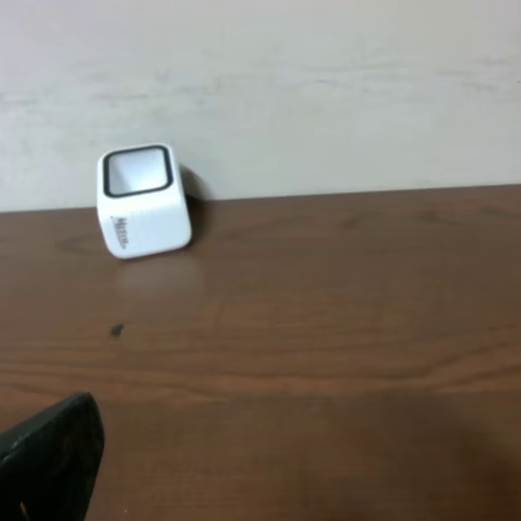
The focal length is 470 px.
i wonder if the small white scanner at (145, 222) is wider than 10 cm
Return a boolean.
False
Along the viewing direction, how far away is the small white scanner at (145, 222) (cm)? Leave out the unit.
47.7
